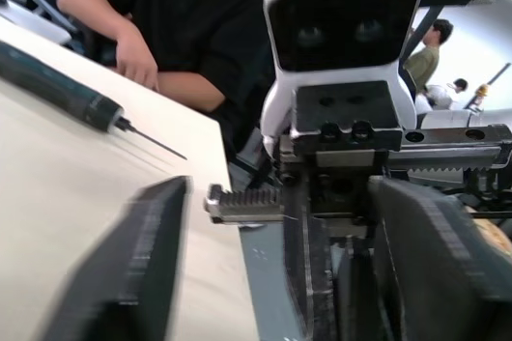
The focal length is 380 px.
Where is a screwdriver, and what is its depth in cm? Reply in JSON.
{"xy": [49, 87], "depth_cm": 45.0}
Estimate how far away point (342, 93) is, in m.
0.127
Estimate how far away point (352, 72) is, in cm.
12.7
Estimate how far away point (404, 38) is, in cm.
11.5
